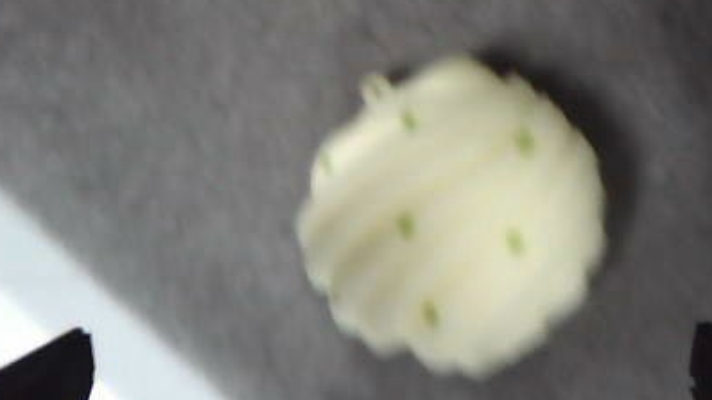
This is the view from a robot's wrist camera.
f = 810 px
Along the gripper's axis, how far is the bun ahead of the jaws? 0.027 m
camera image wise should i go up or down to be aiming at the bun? Up
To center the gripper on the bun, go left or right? Right
